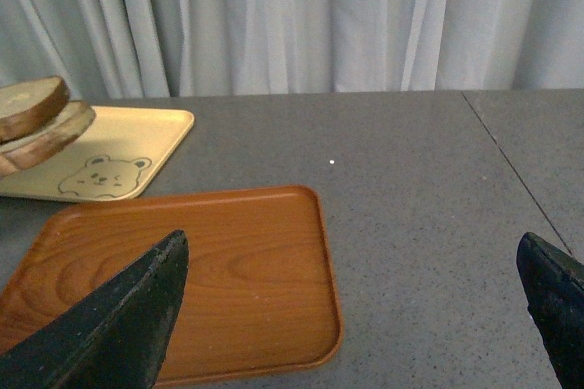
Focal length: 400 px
Is the brown wood-grain tray seen at column 261, row 314 located on the left relative to the gripper in this image?
yes
The brown wood-grain tray seen at column 261, row 314 relative to the end effector axis, up/down, as seen from the wrist camera (centimetres)?
down: 22.6 centimetres
What's the forward offset of the brown wood-grain tray seen at column 261, row 314 from the fingertips along the tool axis (centimetres)?
15.4 centimetres
